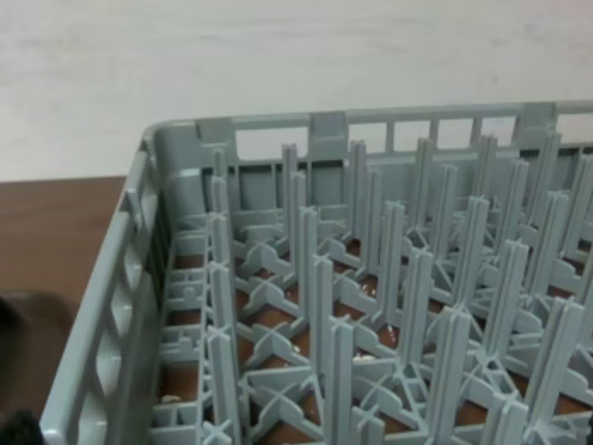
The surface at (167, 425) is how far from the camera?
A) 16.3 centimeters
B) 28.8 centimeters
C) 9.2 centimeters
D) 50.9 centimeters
B
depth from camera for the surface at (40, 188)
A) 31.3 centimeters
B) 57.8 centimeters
B
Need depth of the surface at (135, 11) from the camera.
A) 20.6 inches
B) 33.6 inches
A
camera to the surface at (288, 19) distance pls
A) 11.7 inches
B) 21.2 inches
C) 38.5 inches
B
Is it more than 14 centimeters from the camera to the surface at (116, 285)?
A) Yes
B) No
A
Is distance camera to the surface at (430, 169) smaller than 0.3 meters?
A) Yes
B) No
B
